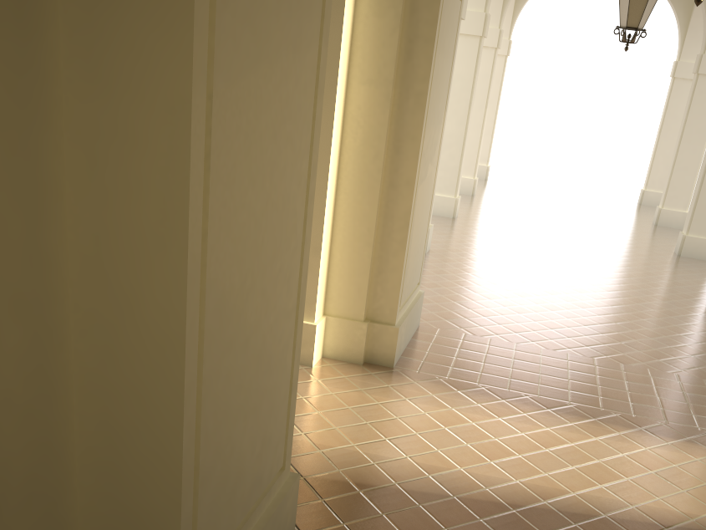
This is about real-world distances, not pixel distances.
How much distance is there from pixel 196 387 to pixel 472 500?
2.84 metres

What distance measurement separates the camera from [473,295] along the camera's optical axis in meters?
10.1

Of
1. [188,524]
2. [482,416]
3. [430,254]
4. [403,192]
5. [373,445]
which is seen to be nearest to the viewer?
[188,524]

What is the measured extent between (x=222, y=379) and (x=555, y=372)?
5.37 meters

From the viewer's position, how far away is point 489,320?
910cm

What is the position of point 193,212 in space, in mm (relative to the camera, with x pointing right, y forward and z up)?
(-530, 2509, 169)

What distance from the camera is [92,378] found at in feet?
8.95

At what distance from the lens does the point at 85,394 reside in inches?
108

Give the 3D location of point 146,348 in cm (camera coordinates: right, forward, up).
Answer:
(-74, 264, -30)

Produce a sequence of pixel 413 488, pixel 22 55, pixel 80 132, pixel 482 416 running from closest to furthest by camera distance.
pixel 22 55, pixel 80 132, pixel 413 488, pixel 482 416

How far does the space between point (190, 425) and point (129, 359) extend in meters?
0.33

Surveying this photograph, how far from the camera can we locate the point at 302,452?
535cm

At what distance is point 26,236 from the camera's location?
241cm

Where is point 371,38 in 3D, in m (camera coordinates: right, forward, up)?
(0.16, 6.56, 1.90)

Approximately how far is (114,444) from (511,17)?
70.2 ft

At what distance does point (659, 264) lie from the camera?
45.1ft

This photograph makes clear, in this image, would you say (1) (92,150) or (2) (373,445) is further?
(2) (373,445)

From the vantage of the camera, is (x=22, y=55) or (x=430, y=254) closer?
(x=22, y=55)

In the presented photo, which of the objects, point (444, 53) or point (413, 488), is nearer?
point (413, 488)

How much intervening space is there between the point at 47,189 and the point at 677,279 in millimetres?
12174

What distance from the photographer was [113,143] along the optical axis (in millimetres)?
2496

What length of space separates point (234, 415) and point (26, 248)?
1162 mm

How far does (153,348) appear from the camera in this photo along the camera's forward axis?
8.62ft
